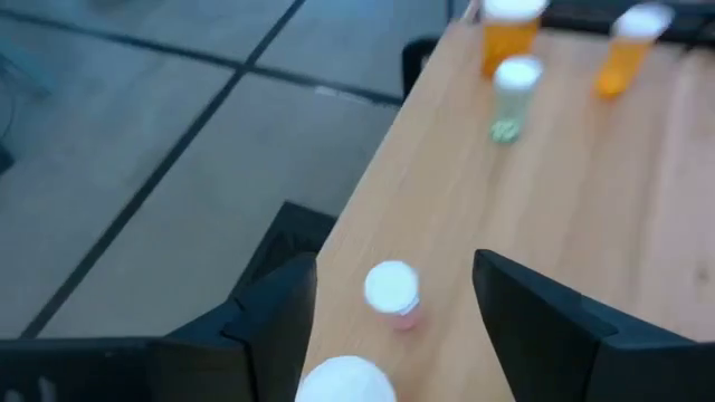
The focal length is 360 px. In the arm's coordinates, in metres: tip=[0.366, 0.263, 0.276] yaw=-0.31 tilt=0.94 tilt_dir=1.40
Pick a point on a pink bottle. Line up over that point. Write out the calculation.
Pink bottle: pixel (391, 293)
Spot straight below the gripper: (419, 353)
Offset right in the image ≈ -0.009 m
Offset up in the image ≈ 0.018 m
Image right, in the arm's axes = (cos(yaw), sin(yaw)) = (cos(-0.31), sin(-0.31)) = (0.952, -0.305)
Image up, in the arm's axes = (-sin(yaw), cos(yaw)) = (0.305, 0.952)
Move = offset right · image right + offset up · image up = -0.009 · (0.952, -0.305) + 0.018 · (0.305, 0.952) = (-0.003, 0.020) m
Goal = tip + move = (0.366, 0.263) + (-0.003, 0.020) = (0.363, 0.283) m
Length of the move = √((-0.003)² + 0.020²) = 0.02022 m
Lined up before the move (within 0.02 m)? 0.02022 ≥ 0.02, so no
